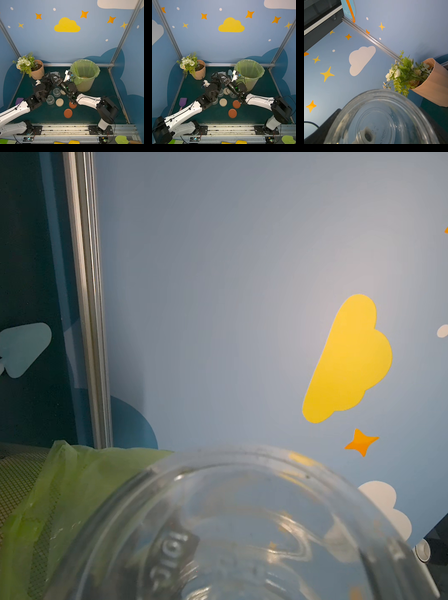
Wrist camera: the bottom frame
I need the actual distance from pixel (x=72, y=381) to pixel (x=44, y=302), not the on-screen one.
The Euclidean distance from pixel (x=72, y=381) to pixel (x=44, y=302) measures 7 inches.
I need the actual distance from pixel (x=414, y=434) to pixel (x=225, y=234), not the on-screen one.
The Euclidean distance from pixel (x=414, y=434) to pixel (x=225, y=234) measures 21 inches.
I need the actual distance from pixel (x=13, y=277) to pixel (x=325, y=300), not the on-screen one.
The Euclidean distance from pixel (x=13, y=277) to pixel (x=325, y=300) measures 18 inches.
